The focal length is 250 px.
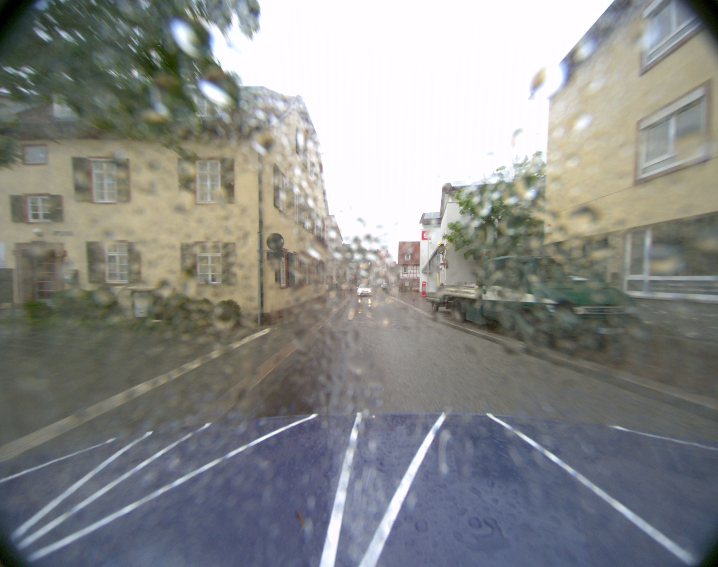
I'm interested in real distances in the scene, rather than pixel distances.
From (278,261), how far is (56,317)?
741cm

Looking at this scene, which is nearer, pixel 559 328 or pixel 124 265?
pixel 559 328

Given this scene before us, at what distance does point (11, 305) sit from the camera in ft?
25.2

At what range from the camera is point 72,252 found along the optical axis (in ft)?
30.0

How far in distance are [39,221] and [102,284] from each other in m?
4.72

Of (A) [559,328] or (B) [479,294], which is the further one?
(B) [479,294]

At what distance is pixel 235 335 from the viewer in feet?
25.3

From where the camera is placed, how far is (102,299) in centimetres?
836

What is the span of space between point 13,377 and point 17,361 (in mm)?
1245

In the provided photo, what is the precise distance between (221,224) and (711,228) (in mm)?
16053

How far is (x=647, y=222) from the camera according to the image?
737 cm

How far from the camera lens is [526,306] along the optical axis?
592 cm

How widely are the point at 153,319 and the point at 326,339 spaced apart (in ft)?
16.6

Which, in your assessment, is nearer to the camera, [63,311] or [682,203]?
[682,203]

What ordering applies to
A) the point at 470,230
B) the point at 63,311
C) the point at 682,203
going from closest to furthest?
1. the point at 682,203
2. the point at 63,311
3. the point at 470,230

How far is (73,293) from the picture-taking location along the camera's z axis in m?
8.38

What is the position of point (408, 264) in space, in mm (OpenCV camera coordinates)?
(9750, -4393, 51430)

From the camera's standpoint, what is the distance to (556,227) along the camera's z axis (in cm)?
1105

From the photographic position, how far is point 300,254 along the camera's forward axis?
13.0 m

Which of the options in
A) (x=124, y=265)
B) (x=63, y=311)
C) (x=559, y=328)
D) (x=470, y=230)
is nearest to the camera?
(x=559, y=328)

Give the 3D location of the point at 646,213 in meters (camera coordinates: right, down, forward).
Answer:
(8.40, -2.12, 7.39)

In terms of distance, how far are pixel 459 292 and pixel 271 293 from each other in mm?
6853

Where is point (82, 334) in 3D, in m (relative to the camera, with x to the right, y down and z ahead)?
(-7.92, 1.36, 7.19)
